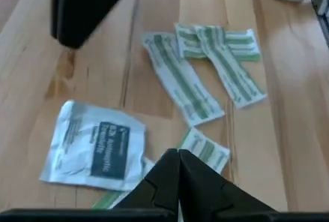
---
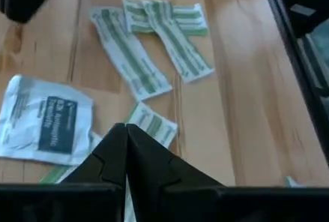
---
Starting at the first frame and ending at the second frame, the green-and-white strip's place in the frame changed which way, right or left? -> left
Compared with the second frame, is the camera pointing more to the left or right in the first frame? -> left
